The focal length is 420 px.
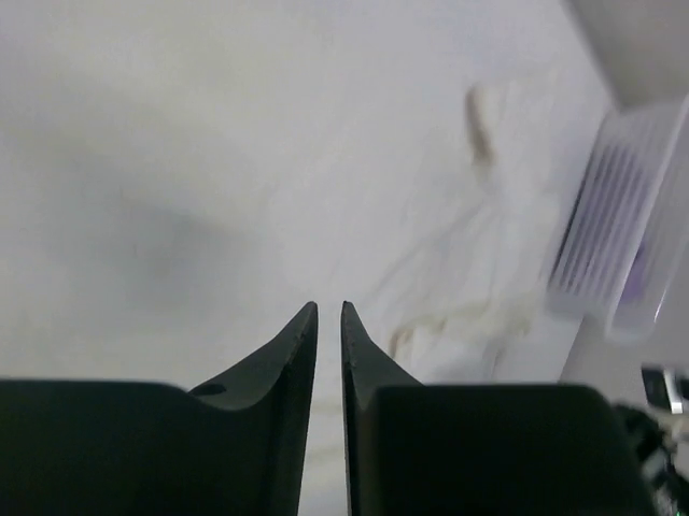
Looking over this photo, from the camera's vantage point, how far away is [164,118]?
0.787 feet

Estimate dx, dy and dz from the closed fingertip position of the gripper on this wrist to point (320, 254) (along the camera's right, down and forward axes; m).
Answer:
(-0.013, -0.023, 0.188)

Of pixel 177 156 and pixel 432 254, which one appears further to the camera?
pixel 432 254

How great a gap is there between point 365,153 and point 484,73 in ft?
0.554

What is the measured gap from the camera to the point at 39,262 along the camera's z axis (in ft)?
0.722

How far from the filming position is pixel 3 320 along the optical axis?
0.712 feet

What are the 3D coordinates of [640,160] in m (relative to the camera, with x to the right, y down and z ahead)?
(0.398, -0.136, 0.563)

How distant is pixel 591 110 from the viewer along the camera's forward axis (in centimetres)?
57.4

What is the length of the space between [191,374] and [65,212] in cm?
13.4

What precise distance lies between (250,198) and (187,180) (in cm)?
4.4

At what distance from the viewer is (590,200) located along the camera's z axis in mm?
615

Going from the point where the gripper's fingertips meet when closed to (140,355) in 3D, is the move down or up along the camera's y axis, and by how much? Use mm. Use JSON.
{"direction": "down", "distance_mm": 43}

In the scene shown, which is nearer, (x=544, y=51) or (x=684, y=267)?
(x=544, y=51)

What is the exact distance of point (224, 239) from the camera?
0.928 feet

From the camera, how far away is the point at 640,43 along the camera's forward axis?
1.696 ft

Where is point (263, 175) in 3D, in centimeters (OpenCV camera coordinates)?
(-5.5, -5.9, 28.9)

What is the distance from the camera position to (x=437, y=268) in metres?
0.440

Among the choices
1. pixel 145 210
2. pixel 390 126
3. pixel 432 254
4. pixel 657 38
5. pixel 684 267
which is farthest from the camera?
pixel 684 267

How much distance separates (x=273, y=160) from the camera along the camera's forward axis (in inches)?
11.45

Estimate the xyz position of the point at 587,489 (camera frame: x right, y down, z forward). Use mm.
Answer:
(17, 16, 29)

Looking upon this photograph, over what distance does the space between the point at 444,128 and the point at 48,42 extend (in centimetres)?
30.3

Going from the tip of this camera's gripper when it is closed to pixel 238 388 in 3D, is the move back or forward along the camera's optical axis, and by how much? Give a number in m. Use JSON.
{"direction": "back", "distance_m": 0.073}

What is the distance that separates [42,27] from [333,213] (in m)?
0.205

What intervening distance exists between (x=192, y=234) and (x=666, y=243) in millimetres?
793

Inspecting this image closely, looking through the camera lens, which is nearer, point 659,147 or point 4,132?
point 4,132

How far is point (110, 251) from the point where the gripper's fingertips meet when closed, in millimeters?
159

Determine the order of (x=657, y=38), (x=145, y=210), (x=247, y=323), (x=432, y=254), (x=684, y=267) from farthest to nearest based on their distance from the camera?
(x=684, y=267) → (x=657, y=38) → (x=432, y=254) → (x=247, y=323) → (x=145, y=210)
